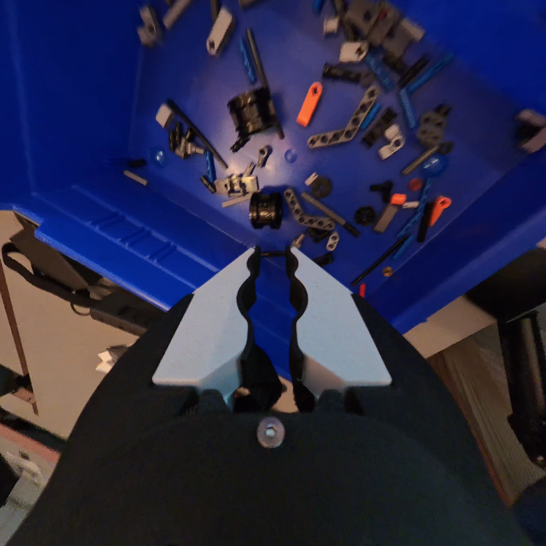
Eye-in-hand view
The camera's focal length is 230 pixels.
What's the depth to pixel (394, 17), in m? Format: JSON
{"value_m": 0.124}
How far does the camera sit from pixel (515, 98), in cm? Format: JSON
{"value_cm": 13.2}
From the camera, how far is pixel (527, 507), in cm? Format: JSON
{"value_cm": 16.9}
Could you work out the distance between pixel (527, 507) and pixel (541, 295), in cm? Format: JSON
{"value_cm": 15.9}
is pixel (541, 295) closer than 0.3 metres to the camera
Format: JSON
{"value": true}
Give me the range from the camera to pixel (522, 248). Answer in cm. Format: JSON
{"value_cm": 13.2}
